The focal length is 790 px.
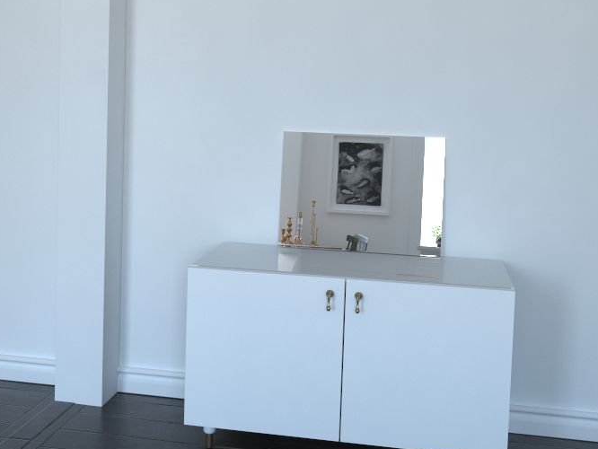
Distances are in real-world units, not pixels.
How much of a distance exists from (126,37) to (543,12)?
1815 mm

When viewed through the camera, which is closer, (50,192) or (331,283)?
(331,283)

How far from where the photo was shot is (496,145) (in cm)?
332

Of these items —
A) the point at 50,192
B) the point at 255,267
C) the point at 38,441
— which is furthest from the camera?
the point at 255,267

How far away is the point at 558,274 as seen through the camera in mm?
3360

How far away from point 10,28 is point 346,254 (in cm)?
510

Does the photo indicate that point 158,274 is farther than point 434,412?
Yes

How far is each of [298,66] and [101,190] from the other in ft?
3.33

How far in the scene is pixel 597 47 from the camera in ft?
10.5

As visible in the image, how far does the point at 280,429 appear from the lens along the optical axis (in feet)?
10.0

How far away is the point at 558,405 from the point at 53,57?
106 inches

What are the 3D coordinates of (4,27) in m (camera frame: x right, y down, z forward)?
(-1.38, -0.92, 3.59)

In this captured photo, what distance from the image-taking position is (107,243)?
3481mm

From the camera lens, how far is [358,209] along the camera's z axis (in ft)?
11.2

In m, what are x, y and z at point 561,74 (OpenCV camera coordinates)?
(1.08, -0.62, 3.23)

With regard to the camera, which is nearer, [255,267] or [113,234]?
[113,234]

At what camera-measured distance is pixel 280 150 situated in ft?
11.4

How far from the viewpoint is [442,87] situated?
10.9 feet

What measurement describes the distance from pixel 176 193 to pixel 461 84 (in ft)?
4.41

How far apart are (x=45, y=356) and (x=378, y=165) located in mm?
1821

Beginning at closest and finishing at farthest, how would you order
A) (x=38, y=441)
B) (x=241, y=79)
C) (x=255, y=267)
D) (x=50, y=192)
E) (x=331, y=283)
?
(x=331, y=283) → (x=38, y=441) → (x=241, y=79) → (x=50, y=192) → (x=255, y=267)

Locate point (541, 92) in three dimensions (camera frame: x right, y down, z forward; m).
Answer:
(1.01, -0.54, 3.26)

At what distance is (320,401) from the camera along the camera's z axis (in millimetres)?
3021
